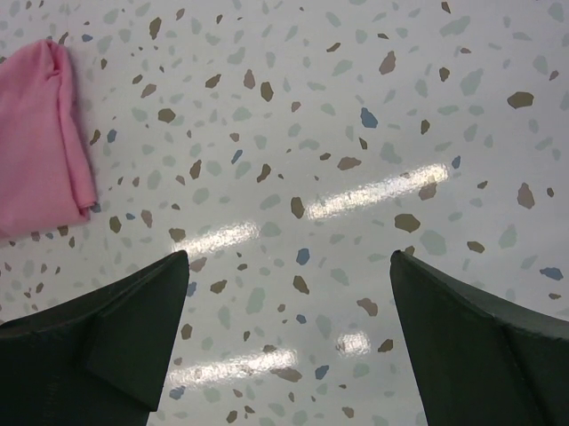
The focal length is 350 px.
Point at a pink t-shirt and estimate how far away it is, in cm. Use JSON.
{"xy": [40, 133], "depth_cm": 40.1}
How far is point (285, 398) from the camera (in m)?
0.316
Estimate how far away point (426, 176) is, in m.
0.299
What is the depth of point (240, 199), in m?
0.341
